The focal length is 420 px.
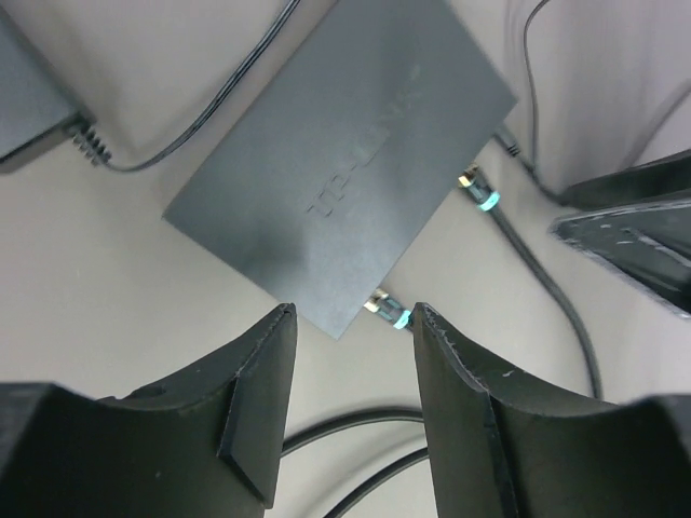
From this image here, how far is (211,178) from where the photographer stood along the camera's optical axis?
17.1cm

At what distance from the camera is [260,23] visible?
0.190 m

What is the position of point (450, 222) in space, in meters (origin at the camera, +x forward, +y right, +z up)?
(0.250, 0.059, 0.022)

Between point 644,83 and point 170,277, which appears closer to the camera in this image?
point 170,277

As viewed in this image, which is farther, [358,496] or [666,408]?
[358,496]

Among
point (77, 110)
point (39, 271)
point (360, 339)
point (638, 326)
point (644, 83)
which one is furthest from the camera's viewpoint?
point (638, 326)

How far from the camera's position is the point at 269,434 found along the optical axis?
0.107 meters

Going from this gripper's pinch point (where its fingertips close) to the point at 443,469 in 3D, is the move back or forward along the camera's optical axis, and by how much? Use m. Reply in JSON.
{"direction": "back", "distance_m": 0.050}

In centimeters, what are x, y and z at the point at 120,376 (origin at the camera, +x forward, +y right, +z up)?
(19.7, -10.8, -5.5)

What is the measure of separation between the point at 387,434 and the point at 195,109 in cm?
21.3

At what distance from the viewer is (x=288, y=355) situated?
0.134m

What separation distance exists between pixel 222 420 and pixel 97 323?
14.9 cm

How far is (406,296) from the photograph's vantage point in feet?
0.814

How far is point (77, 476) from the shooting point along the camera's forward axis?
40mm

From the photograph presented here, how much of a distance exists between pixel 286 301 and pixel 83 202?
96mm

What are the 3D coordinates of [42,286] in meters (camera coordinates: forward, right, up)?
(0.178, -0.131, -0.011)

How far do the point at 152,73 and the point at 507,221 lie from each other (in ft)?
0.686

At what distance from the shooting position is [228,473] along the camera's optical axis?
0.074 m

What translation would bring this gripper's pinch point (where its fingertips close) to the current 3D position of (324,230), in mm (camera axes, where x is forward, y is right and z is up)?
(45, -13, 33)

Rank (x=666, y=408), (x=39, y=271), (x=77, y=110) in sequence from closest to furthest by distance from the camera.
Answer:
(x=666, y=408), (x=77, y=110), (x=39, y=271)

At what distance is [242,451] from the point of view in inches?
3.24

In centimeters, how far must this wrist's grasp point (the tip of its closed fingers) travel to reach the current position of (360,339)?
9.7

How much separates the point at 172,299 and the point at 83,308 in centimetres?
3.7

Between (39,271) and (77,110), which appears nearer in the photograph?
(77,110)

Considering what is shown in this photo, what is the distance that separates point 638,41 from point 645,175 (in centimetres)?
10.2

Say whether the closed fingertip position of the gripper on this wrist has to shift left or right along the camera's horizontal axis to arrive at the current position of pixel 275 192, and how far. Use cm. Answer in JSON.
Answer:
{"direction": "left", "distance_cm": 3.3}

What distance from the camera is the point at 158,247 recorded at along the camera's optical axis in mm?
192
